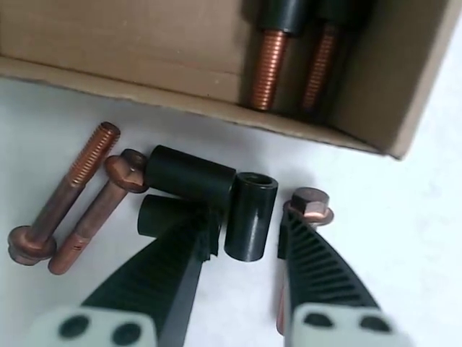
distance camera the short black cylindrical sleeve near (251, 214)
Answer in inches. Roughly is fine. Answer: About 5 in
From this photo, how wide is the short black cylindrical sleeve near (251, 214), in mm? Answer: About 17 mm
